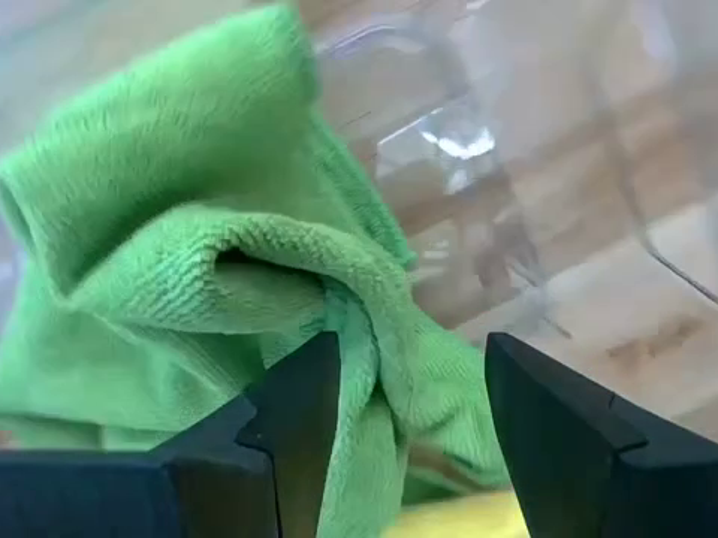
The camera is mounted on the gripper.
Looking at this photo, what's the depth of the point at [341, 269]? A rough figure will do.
120 mm.
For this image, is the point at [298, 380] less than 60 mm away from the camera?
No.
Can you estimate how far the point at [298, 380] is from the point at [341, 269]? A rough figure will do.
45 mm.
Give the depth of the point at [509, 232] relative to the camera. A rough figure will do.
196 mm.
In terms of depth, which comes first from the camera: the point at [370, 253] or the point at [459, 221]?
The point at [370, 253].
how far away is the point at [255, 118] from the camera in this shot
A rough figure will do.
126 mm.
